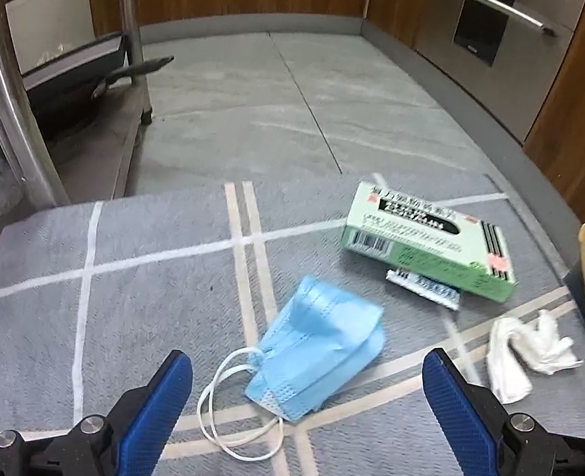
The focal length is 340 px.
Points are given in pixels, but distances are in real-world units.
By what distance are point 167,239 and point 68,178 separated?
1.208ft

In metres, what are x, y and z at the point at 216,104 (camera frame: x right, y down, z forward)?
(-0.202, -0.356, 0.835)

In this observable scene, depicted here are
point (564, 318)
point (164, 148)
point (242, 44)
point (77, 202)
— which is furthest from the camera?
point (242, 44)

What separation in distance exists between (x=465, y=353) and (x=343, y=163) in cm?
54.9

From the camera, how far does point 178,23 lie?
1181 millimetres

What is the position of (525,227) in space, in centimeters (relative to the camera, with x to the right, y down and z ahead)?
(22.5, -1.5, 27.2)

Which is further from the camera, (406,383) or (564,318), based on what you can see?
(564,318)

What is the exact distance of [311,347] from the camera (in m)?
0.17

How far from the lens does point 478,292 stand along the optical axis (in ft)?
0.68

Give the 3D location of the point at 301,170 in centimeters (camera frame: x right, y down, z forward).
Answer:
(1.6, -13.4, 66.7)

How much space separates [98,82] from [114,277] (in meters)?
0.53

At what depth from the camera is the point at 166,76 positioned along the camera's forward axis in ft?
3.16

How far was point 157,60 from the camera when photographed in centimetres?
49.3

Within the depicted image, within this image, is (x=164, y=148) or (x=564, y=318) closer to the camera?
(x=564, y=318)

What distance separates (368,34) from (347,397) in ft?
5.15

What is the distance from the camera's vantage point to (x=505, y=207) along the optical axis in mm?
288

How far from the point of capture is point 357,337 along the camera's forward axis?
171 mm

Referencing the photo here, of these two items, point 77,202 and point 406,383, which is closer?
point 406,383

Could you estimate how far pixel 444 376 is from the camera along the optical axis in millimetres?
90

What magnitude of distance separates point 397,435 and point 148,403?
0.475 ft

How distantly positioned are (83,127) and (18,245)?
44.3 cm

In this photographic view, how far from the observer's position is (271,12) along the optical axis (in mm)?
1238

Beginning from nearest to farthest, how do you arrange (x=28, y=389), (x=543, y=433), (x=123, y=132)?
(x=543, y=433)
(x=28, y=389)
(x=123, y=132)
